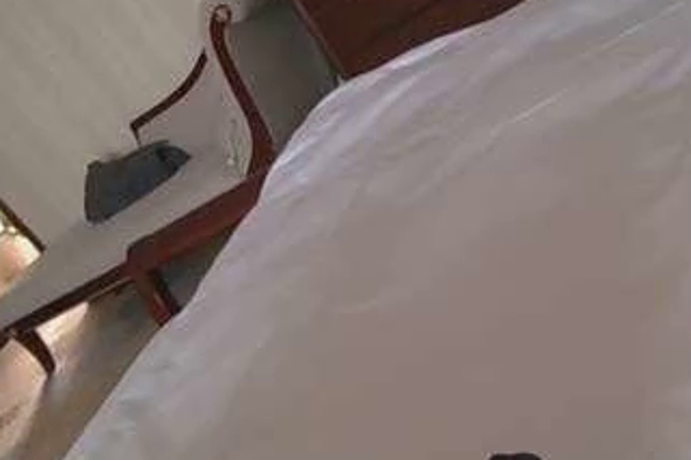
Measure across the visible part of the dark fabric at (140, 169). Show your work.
Physical span ≈ 45.6 cm
Edges: (86, 197), (180, 149)
Span in pixels = √((180 - 86)² + (197 - 149)²) = 106 px
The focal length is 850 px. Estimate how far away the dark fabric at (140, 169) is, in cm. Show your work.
Distance = focal length · physical span / span in pixels = 850 · 45.6 / 106 = 365.7 cm
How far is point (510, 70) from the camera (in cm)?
101.1
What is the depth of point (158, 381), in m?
0.88
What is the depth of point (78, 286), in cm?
341.2
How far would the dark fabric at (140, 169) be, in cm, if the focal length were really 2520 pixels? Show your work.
Distance = focal length · physical span / span in pixels = 2520 · 45.6 / 106 = 1084.1 cm
